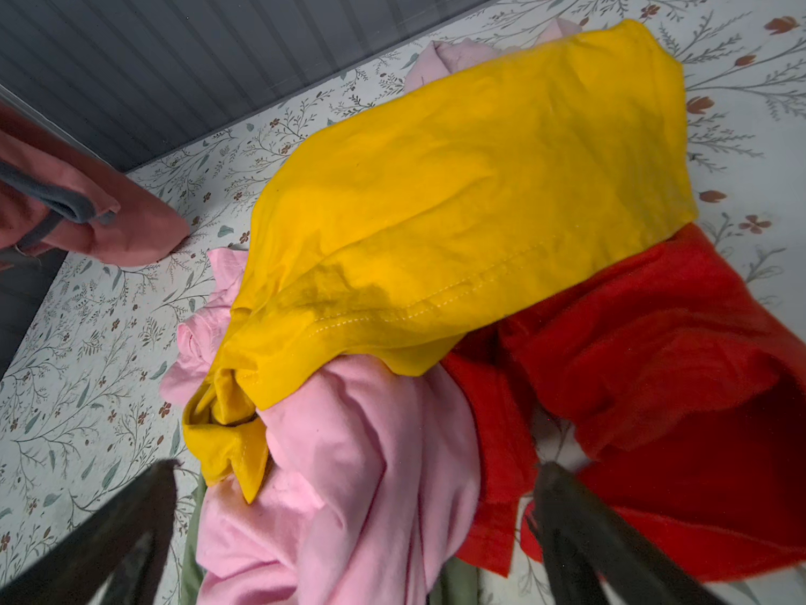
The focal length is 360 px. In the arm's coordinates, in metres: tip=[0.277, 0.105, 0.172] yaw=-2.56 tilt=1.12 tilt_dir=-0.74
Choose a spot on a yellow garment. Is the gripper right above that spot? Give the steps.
Yellow garment: at (465, 198)
Where the gripper would land: (443, 501)
Gap right in the image ≈ 0.041 m
Gap up in the image ≈ 0.110 m
Image right, in the arm's axes = (cos(yaw), sin(yaw)) = (cos(-2.56), sin(-2.56)) = (-0.836, -0.549)
Image up, in the arm's axes = (-sin(yaw), cos(yaw)) = (0.549, -0.836)
Move = gap right * image right + gap up * image up = 0.041 * (-0.836, -0.549) + 0.110 * (0.549, -0.836) = (0.026, -0.114) m
Goal = tip + move = (0.277, 0.105) + (0.026, -0.114) = (0.303, -0.009) m
Length of the move = sqrt(0.026^2 + (-0.114)^2) = 0.117 m
Lined up (within 0.02 m)? 0.117 >= 0.02, so no
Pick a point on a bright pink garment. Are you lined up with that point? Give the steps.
Bright pink garment: at (350, 530)
Where the gripper would land: (443, 501)
Gap right in the image ≈ -0.025 m
Gap up in the image ≈ -0.010 m
Image right, in the arm's axes = (cos(yaw), sin(yaw)) = (cos(-2.56), sin(-2.56)) = (-0.836, -0.549)
Image up, in the arm's axes = (-sin(yaw), cos(yaw)) = (0.549, -0.836)
Move = gap right * image right + gap up * image up = -0.025 * (-0.836, -0.549) + (-0.010) * (0.549, -0.836) = (0.015, 0.022) m
Goal = tip + move = (0.277, 0.105) + (0.015, 0.022) = (0.292, 0.127) m
Length of the move = sqrt(0.015^2 + 0.022^2) = 0.027 m
Lined up (within 0.02 m)? 0.027 >= 0.02, so no
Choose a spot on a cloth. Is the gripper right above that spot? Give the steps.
Cloth: at (701, 402)
Where the gripper would land: (443, 501)
Gap right in the image ≈ 0.097 m
Gap up in the image ≈ 0.022 m
Image right, in the arm's axes = (cos(yaw), sin(yaw)) = (cos(-2.56), sin(-2.56)) = (-0.836, -0.549)
Image up, in the arm's axes = (-sin(yaw), cos(yaw)) = (0.549, -0.836)
Move = gap right * image right + gap up * image up = 0.097 * (-0.836, -0.549) + 0.022 * (0.549, -0.836) = (-0.069, -0.072) m
Goal = tip + move = (0.277, 0.105) + (-0.069, -0.072) = (0.208, 0.033) m
Length of the move = sqrt((-0.069)^2 + (-0.072)^2) = 0.100 m
Lined up (within 0.02 m)? 0.100 >= 0.02, so no
